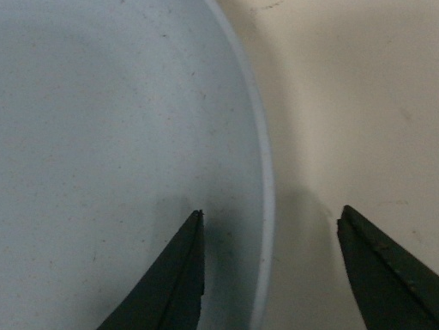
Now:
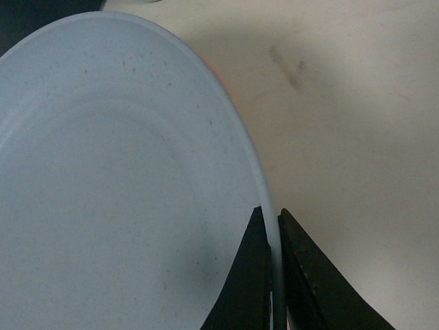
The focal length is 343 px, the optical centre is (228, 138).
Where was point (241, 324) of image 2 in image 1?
on the gripper
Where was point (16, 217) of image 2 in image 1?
out of view
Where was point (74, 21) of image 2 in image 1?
out of view
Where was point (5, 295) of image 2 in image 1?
out of view
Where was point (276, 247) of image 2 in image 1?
on the gripper
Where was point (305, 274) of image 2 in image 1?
on the gripper
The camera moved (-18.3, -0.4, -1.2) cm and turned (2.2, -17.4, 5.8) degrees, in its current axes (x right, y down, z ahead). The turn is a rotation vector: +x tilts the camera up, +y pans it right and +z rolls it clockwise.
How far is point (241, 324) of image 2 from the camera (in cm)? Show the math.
Match in image 1: it moves with the camera, so can't triangulate
Depth by eye: about 6.0 cm
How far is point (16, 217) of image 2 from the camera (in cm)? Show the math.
Match in image 1: out of view, so can't triangulate
Depth by eye: about 18.0 cm
